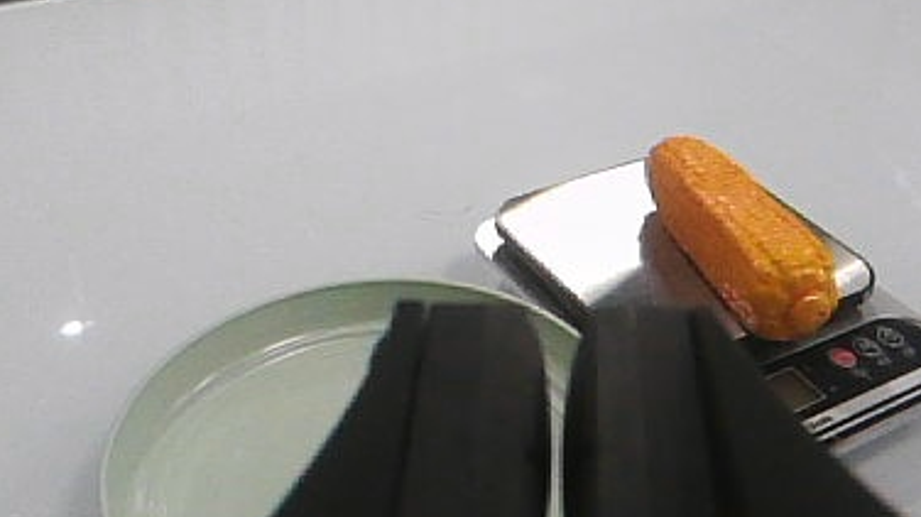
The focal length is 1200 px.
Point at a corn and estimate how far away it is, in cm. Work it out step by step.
Pixel: (763, 260)
Opposite edges: (699, 268), (779, 203)
Span in pixels = √((779 - 699)² + (268 - 203)²) = 103 px
Real span ≈ 4.4 cm
Depth = focal length · real span / span in pixels = 1200 · 4.4 / 103 = 51.3 cm
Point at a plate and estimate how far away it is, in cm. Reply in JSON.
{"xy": [211, 439], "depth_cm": 46.8}
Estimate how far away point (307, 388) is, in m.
0.502
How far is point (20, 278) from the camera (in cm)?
57.9
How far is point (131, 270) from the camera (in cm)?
58.8
